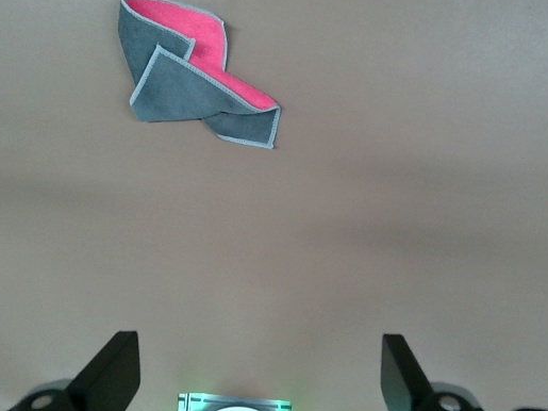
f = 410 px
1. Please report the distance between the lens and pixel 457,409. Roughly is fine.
4 inches
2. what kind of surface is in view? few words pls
a plain, smooth beige-grey surface
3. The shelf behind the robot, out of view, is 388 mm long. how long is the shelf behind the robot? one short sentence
The shelf behind the robot is 388 mm long.
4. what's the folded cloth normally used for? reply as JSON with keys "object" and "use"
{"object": "cloth", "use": "wiping and cleaning surfaces"}
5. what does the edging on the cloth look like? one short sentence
The cloth has light grey-blue stitching along its edges.
